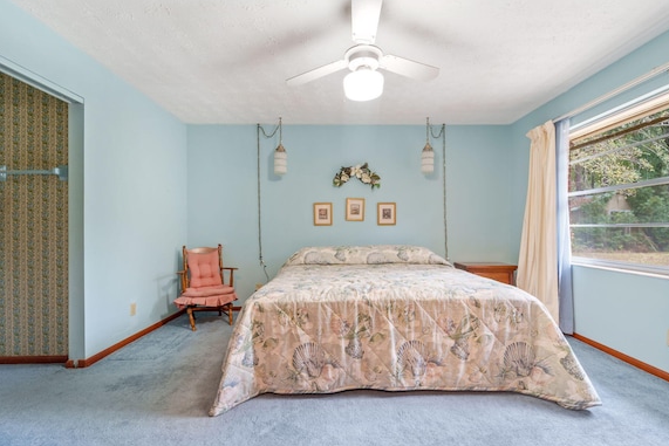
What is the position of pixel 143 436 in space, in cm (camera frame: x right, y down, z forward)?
(-97, 109, 155)

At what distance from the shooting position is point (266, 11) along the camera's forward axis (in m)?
1.93

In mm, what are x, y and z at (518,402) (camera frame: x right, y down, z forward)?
(1110, 1080, 1721)

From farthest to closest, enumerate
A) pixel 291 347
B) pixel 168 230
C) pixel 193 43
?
pixel 168 230 > pixel 193 43 > pixel 291 347

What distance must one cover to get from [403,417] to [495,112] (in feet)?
11.3

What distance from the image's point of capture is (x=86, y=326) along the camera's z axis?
2.39 meters

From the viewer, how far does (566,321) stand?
2.83 meters

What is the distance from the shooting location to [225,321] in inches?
139

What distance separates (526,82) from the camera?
2.78 metres

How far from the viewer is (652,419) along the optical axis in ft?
4.99

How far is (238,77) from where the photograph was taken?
2.78 metres

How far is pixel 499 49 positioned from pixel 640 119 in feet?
4.45

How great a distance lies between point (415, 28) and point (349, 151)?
1.99m

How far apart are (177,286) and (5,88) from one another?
2.34 metres

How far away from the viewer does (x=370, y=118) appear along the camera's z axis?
3749mm

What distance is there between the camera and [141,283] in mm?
3082

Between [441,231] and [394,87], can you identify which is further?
[441,231]

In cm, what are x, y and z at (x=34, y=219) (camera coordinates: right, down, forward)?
(-238, -2, 252)

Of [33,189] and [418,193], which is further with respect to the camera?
[418,193]

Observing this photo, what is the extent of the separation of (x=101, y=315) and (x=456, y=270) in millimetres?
3128

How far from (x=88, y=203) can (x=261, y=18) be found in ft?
6.34

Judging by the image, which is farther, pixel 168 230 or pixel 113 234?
pixel 168 230

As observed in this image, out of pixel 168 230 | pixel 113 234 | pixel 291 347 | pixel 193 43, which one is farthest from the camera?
pixel 168 230
